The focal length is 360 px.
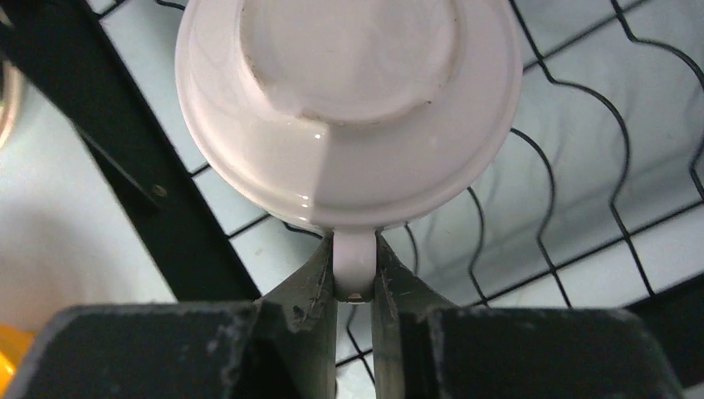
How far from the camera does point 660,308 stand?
0.16m

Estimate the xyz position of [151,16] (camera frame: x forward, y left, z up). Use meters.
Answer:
(0.194, 0.112, 0.101)

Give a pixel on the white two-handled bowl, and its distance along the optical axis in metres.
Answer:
[349,108], 0.090 metres

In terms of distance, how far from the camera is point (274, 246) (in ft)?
0.69

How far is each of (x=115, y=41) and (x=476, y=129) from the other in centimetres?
20.8

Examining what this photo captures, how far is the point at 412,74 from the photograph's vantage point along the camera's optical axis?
0.09m

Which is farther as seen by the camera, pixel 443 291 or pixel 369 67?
pixel 443 291

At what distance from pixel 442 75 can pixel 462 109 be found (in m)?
0.01

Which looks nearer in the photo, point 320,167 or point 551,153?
point 320,167

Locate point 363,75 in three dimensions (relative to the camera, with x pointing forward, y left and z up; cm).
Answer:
(9.2, -0.2, 3.2)

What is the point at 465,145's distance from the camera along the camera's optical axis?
10.0 centimetres

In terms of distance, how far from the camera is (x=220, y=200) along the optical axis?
0.21 metres

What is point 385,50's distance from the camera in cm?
9.3

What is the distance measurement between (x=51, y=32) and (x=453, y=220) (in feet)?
0.64

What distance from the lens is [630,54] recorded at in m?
0.16

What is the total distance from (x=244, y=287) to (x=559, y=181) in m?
0.16

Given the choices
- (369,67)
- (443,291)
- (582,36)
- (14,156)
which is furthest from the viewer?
(14,156)

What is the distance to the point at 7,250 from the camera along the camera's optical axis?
23.2cm
